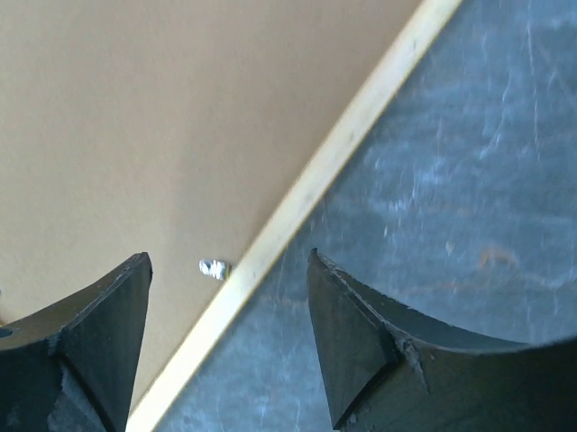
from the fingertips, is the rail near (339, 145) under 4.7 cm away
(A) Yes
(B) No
B
